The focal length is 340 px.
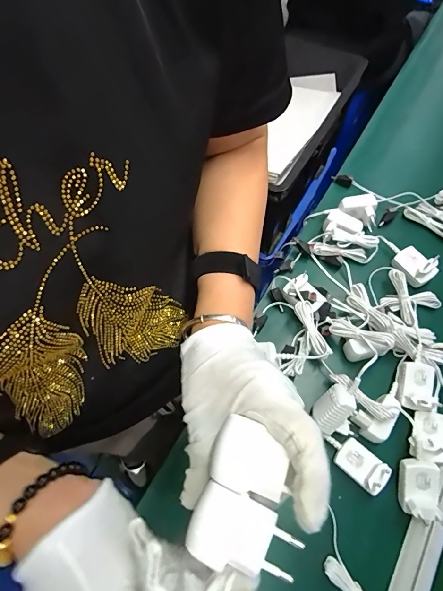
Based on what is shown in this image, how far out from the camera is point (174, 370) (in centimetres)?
42.3

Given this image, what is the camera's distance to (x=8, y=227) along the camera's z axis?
0.16m

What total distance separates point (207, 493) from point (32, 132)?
0.670ft

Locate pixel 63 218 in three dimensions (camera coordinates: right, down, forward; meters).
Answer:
(-0.077, -0.038, 0.168)

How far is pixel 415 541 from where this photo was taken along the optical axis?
40.8cm

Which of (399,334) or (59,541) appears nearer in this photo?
(59,541)

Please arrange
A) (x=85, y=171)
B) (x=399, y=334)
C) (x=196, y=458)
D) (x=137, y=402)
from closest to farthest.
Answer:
(x=85, y=171) < (x=196, y=458) < (x=137, y=402) < (x=399, y=334)

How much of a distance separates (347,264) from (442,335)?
169 millimetres

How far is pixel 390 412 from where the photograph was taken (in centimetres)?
42.4

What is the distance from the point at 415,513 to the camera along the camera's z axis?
15.32 inches

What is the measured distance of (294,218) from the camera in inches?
32.84

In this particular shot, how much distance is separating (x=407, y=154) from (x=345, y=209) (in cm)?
49.3

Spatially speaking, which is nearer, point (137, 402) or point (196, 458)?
point (196, 458)

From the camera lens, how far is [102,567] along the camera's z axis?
182 mm

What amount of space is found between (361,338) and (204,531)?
35.0 centimetres

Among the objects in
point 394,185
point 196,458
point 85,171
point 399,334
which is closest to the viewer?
point 85,171

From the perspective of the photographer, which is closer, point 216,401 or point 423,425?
point 216,401

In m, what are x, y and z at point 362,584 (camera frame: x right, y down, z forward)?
(0.161, 0.330, 0.393)

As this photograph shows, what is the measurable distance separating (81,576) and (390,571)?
1.287 ft

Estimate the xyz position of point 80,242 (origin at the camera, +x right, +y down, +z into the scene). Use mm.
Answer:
(-72, -27, 177)

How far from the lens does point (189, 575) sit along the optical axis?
0.21 meters

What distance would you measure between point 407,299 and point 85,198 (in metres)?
0.49

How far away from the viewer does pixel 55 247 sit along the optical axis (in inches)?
6.76
